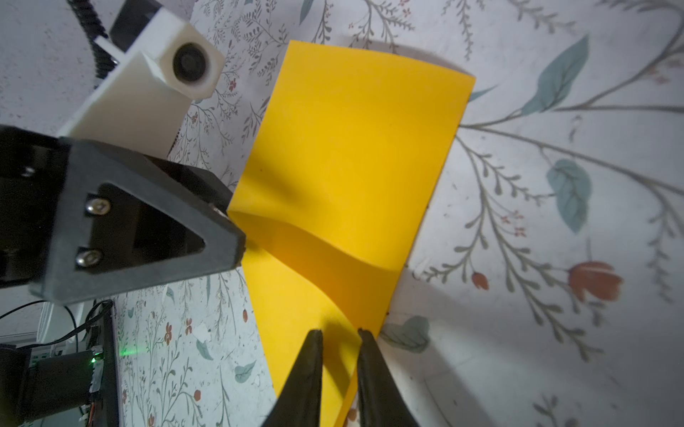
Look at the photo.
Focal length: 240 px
**Question:** Is the separation between the yellow paper located at (333, 191) and the tool tip below 16 cm? Answer yes or no.
**Answer:** yes

